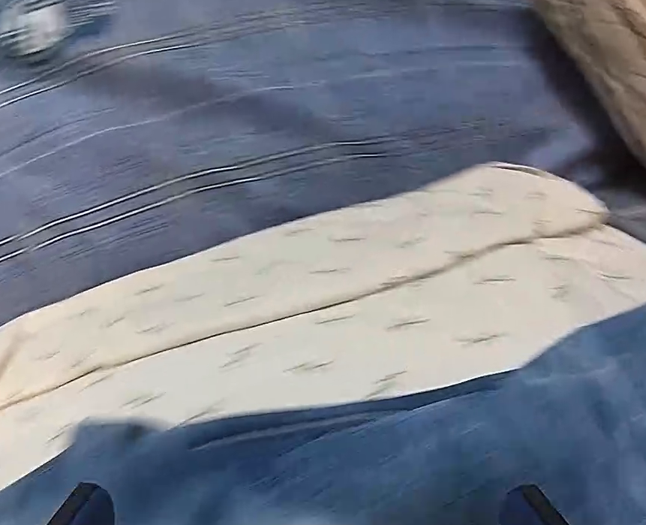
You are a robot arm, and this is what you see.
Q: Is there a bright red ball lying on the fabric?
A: No, there is no red ball in view.
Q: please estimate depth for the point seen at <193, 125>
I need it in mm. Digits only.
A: 399
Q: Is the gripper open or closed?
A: The gripper is open, with its two dark tips far apart.
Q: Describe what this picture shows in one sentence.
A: A slightly blurry close view shows cream fabric with small dark marks lying between a greyish-blue fabric with pale lines and a brighter blue fabric, with a brownish item in the top right corner and two dark gripper tips at the bottom edge.
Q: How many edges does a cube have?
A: A cube has twelve edges.
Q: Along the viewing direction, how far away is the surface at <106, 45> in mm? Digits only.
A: 367
